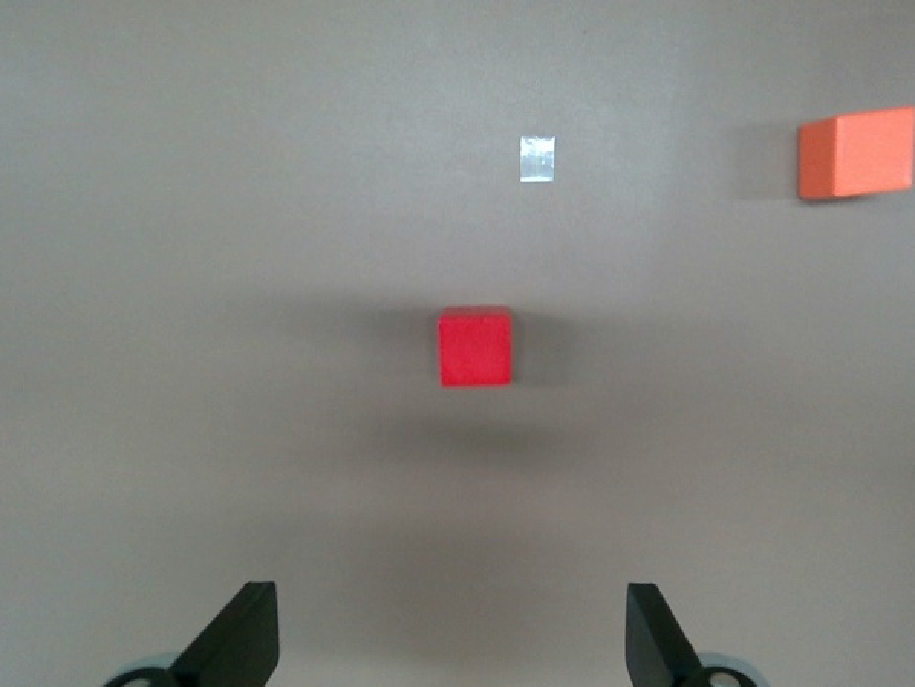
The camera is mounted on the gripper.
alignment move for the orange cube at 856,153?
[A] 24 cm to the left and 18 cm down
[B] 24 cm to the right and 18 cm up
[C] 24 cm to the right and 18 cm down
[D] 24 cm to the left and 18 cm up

B

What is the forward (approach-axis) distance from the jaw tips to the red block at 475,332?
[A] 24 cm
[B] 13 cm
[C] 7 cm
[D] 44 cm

A

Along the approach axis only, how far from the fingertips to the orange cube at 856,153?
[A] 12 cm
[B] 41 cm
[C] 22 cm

C

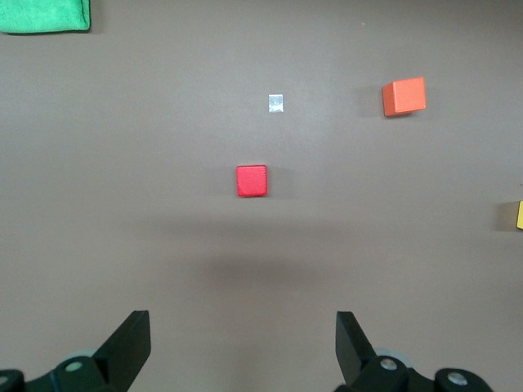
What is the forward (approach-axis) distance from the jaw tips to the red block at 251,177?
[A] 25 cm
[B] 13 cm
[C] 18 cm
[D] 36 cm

D

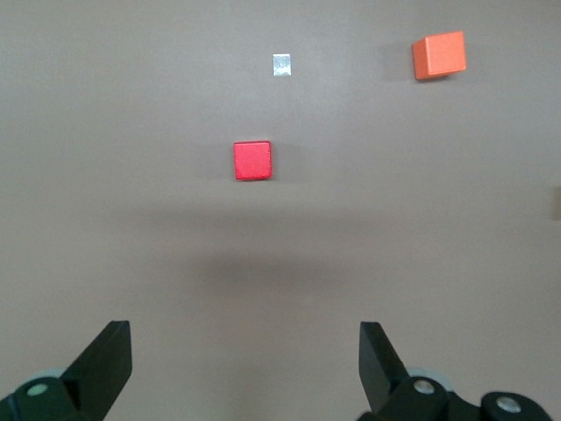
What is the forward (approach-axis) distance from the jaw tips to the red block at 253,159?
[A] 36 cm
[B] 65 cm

A

